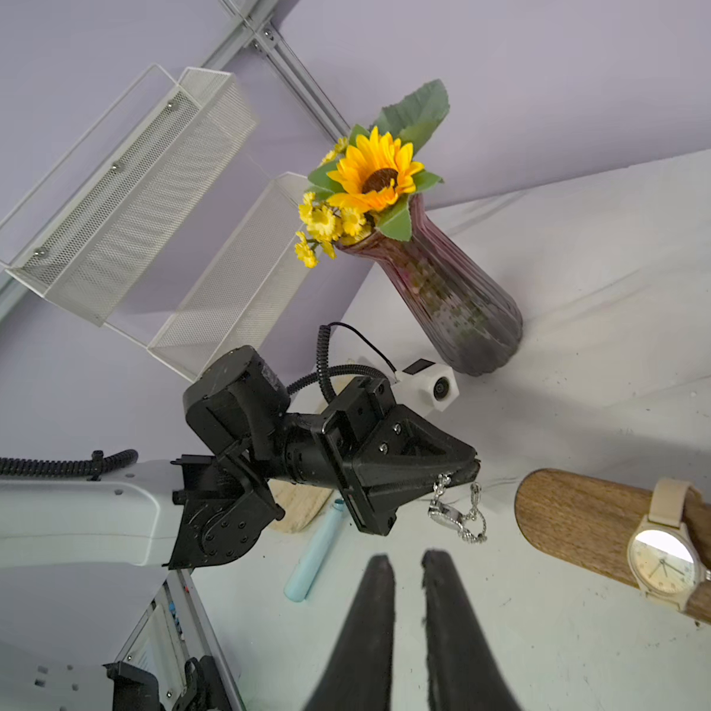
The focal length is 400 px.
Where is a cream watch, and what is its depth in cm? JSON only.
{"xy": [666, 566], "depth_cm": 20.1}
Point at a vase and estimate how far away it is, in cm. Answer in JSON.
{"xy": [468, 317], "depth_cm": 40.5}
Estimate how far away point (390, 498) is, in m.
0.28
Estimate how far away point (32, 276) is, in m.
0.47
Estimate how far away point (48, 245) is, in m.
0.50
